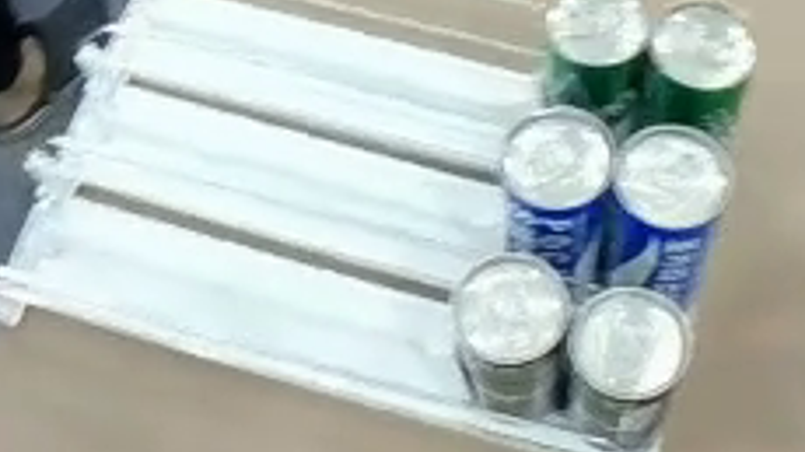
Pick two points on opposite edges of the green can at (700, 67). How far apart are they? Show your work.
True size: about 4.7 cm
Edge pixels: (652, 61), (749, 74)
Size in the image = sqrt((749 - 652)^2 + (74 - 61)^2) = 98 px
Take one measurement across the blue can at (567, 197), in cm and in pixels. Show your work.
True size: about 4.5 cm
Edge pixels: (505, 190), (606, 202)
Size in the image = sqrt((606 - 505)^2 + (202 - 190)^2) = 102 px
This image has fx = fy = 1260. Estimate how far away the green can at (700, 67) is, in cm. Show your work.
Distance from the camera = focal length * true size / size in the image = 1260 * 4.7 / 98 = 60.4 cm
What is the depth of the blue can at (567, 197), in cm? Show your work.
Distance from the camera = focal length * true size / size in the image = 1260 * 4.5 / 102 = 55.6 cm
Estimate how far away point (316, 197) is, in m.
0.704
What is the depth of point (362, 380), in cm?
65.7
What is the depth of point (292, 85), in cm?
73.5
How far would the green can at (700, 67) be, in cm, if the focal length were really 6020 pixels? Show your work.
Distance from the camera = focal length * true size / size in the image = 6020 * 4.7 / 98 = 288.7 cm
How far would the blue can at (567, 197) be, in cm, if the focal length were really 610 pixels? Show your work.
Distance from the camera = focal length * true size / size in the image = 610 * 4.5 / 102 = 26.9 cm
